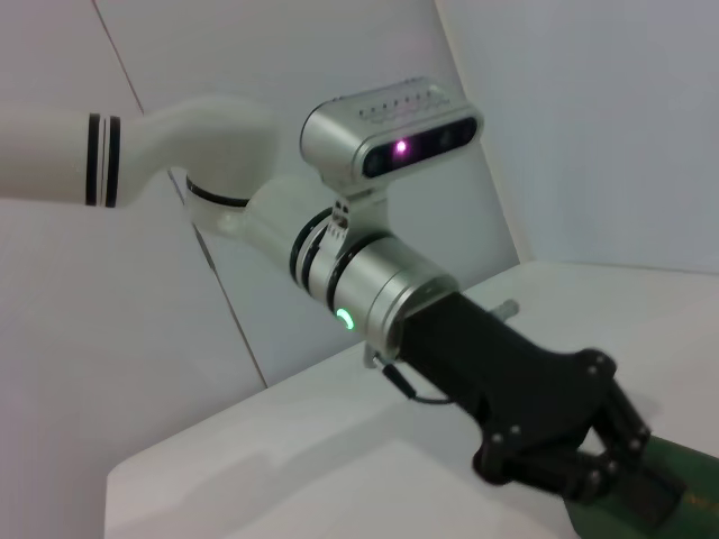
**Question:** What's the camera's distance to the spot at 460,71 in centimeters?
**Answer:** About 90.6 cm from the camera.

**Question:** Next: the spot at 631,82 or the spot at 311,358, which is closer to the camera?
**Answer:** The spot at 631,82 sits closer.

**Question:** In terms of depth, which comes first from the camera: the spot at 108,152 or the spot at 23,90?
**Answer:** It's the spot at 108,152.

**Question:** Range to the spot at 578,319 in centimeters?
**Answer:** Somewhere near 68.6 cm.

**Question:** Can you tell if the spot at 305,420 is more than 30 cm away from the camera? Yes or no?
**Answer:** yes

